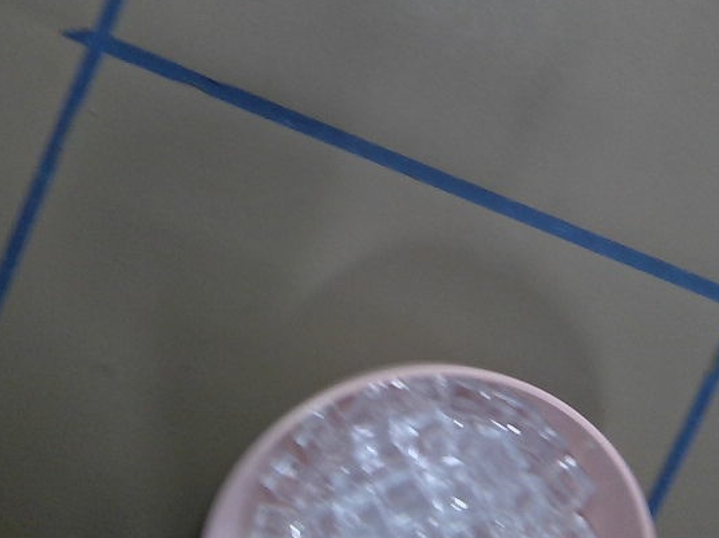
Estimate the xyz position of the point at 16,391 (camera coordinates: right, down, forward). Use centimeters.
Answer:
(-19.8, 7.1, 36.1)

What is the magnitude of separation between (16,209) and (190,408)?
0.15 meters

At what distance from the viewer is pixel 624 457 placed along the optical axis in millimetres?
371

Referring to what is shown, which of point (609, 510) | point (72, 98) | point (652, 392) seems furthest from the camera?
point (652, 392)

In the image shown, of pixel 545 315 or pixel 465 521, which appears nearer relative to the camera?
pixel 465 521

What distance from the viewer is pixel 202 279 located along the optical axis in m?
0.36

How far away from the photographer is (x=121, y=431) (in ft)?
1.20

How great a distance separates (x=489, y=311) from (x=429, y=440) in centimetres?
8.8

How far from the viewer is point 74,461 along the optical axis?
0.36m

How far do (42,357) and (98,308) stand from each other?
0.04m

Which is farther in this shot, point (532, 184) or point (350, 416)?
point (532, 184)

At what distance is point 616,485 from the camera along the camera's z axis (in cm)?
28.6

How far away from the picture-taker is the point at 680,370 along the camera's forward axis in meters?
0.37

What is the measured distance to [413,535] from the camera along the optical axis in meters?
0.31

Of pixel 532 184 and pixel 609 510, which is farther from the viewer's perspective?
pixel 532 184

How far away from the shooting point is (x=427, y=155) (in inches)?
13.82

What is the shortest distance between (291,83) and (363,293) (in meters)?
0.13

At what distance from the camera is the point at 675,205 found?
14.04 inches

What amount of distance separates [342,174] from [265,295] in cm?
8.2

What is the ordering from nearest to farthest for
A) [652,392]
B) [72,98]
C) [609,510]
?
[609,510], [72,98], [652,392]

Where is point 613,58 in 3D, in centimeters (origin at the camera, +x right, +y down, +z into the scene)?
(14.4, -12.0, 34.7)

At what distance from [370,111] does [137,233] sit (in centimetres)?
14.9

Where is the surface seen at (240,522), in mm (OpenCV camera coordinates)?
(-59, 126, 309)
